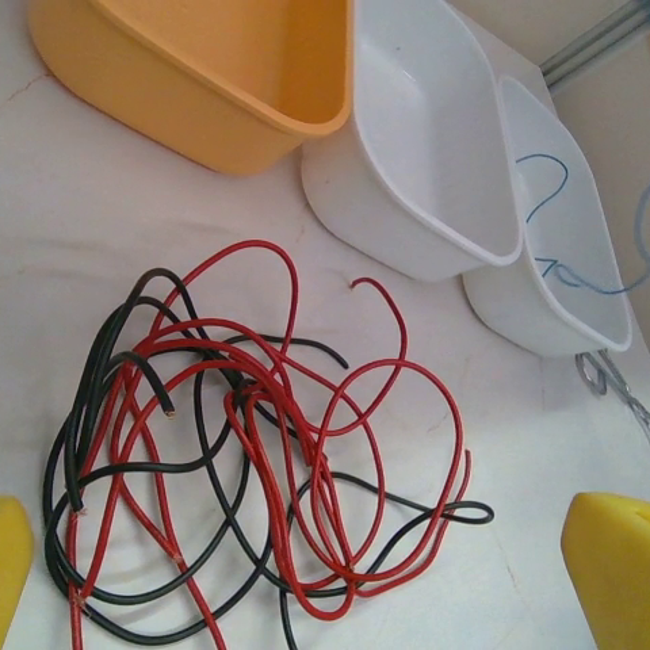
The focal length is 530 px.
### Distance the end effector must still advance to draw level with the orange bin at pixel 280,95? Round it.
About 30 centimeters along the axis.

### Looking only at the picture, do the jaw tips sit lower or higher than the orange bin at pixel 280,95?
In the picture, the jaw tips appear lower than the orange bin at pixel 280,95.

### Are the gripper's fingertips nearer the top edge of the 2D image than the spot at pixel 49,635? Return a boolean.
True.

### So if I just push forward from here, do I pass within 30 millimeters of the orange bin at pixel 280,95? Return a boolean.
False

